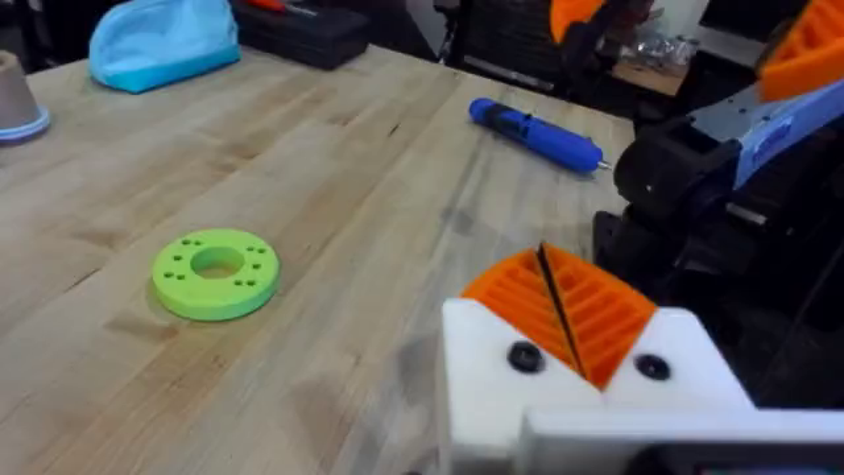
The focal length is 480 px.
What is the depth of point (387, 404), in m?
0.319
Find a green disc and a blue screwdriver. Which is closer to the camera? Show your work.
Green disc: pixel (215, 275), depth ≈ 37.5 cm
Blue screwdriver: pixel (536, 129), depth ≈ 65.7 cm
Compare the depths: 37.5 < 65.7
Closer: green disc
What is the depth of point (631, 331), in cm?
12.2
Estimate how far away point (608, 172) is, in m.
0.682
